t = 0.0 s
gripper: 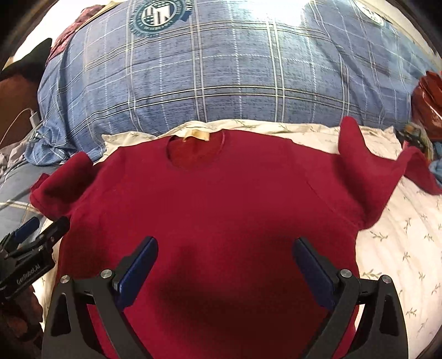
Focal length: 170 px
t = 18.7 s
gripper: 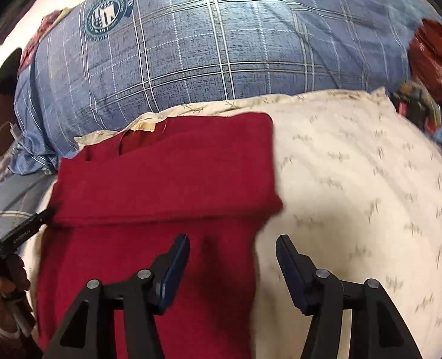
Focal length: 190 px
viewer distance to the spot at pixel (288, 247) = 3.7 in
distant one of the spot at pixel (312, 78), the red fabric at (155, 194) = The spot at pixel (312, 78)
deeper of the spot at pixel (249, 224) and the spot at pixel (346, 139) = The spot at pixel (346, 139)
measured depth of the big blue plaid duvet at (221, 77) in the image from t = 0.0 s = 11.0 in
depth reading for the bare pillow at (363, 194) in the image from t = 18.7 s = 5.7 in
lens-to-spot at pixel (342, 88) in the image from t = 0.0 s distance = 9.9 in
